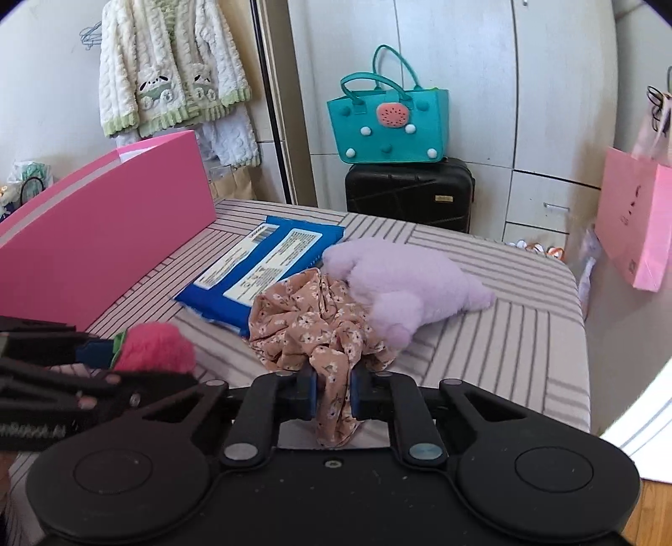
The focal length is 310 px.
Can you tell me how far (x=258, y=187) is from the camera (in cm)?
131.4

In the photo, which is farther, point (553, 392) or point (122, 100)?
point (122, 100)

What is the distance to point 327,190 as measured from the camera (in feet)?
3.697

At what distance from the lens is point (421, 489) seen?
0.155 ft

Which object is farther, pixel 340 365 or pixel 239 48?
pixel 239 48

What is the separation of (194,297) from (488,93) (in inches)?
36.86

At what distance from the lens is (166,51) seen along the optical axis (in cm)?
70.5

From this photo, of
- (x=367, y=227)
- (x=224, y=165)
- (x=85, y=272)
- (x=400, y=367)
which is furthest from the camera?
(x=224, y=165)

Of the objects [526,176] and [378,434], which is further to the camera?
[526,176]

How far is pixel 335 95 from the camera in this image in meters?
0.880

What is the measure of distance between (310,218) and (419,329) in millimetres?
178

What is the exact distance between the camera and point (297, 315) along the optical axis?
6.14 inches

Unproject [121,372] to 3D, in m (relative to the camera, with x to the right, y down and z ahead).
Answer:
(-0.094, 0.036, 0.113)

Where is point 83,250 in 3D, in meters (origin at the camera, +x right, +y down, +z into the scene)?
(-0.209, -0.035, 0.201)

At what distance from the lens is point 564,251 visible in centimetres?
85.0

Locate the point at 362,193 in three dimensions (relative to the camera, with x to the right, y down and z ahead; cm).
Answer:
(8.4, -27.0, 83.6)

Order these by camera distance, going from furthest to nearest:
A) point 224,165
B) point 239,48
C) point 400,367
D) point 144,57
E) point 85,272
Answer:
point 224,165 → point 239,48 → point 144,57 → point 85,272 → point 400,367

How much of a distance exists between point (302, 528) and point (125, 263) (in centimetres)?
28.7

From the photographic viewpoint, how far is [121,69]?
0.621 metres

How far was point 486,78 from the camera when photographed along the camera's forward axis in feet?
2.185

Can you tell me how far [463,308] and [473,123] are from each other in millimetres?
852

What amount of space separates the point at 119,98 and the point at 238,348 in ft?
3.272

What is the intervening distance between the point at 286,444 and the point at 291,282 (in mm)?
83
